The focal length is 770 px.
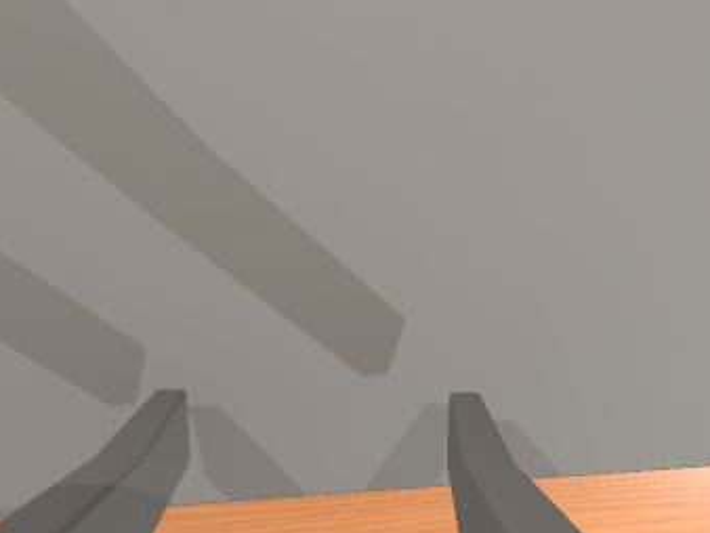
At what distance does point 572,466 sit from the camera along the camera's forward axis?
143 millimetres

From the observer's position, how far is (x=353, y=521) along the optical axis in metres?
1.10

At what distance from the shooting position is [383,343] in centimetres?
13.0

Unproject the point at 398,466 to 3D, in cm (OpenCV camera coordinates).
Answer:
(0.8, 3.7, 14.1)

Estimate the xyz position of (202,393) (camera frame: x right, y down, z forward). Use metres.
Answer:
(-0.026, 0.022, 0.133)

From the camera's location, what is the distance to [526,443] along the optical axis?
0.14 m

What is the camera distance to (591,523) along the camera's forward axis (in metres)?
1.12

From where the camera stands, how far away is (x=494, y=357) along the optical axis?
0.435ft

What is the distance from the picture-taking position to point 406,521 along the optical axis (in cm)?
110.1

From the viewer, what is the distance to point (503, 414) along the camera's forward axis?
13.7 centimetres

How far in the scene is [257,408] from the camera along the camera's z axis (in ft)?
0.44

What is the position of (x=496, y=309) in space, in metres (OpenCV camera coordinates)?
(0.024, 0.007, 0.129)
